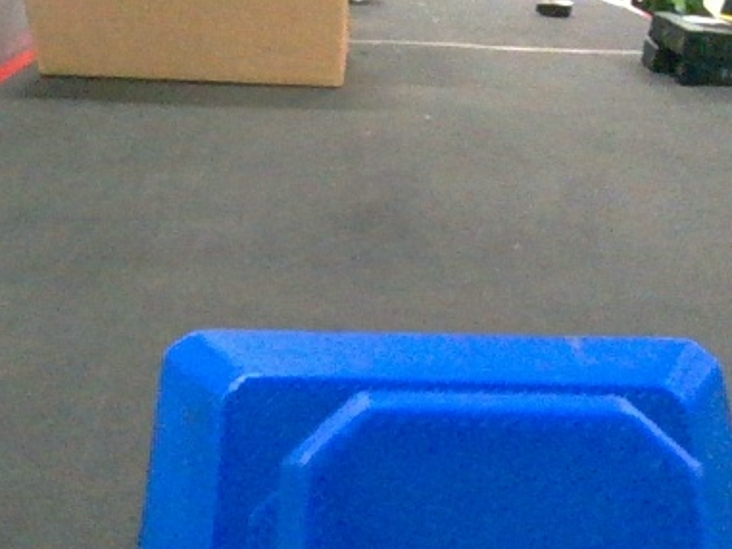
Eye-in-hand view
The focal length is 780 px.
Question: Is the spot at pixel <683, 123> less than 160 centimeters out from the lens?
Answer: Yes.

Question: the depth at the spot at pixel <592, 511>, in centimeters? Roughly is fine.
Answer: 7 centimeters.

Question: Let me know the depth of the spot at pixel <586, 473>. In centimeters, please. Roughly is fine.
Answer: 7 centimeters.

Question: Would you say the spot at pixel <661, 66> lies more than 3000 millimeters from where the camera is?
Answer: No.

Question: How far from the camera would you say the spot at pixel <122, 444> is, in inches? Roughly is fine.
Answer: 17 inches.

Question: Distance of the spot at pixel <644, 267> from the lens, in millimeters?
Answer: 682 millimeters.

